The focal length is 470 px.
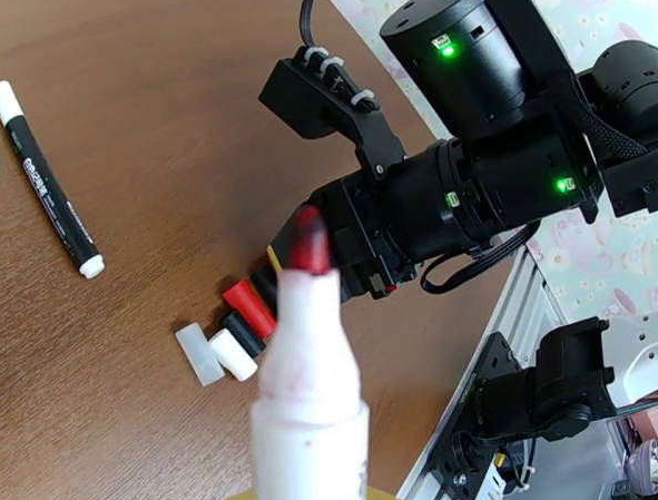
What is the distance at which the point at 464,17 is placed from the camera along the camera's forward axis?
0.16 meters

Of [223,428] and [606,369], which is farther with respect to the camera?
[606,369]

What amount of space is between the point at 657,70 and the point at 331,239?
0.670 ft

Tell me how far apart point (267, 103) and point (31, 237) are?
0.16 metres

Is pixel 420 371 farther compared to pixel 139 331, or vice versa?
pixel 420 371

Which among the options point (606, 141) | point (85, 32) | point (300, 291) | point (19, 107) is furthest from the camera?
point (85, 32)

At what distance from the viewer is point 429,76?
0.601 ft

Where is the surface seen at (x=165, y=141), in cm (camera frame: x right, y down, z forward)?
(-11.6, -7.7, 31.4)

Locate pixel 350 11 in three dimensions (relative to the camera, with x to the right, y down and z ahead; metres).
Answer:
(0.034, -0.362, 0.645)

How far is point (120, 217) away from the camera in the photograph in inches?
10.63

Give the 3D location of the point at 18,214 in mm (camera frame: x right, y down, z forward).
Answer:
(-178, -22, 225)

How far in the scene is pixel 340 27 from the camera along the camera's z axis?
1.838 feet

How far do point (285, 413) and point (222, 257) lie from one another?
0.876 feet

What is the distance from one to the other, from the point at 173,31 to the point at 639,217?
24.48 inches

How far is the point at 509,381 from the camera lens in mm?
396

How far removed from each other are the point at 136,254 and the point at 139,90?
133mm

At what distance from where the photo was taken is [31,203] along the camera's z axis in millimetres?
232

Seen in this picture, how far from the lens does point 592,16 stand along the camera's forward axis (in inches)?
18.82

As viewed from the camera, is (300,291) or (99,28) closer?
(300,291)

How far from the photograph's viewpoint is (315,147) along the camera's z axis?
0.42 metres

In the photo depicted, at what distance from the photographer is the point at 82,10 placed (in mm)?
305

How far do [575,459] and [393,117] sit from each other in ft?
1.71

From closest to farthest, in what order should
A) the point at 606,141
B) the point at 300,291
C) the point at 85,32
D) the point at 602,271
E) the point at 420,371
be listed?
the point at 300,291, the point at 606,141, the point at 85,32, the point at 420,371, the point at 602,271
